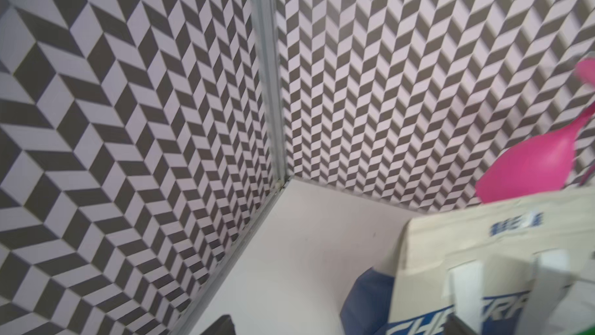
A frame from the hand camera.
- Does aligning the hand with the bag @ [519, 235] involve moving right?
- Yes.
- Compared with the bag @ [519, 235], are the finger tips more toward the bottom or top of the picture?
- The finger tips are closer to the bottom edge than the bag @ [519, 235].
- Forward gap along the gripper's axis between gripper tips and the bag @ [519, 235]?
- The bag @ [519, 235] is 74 mm ahead.
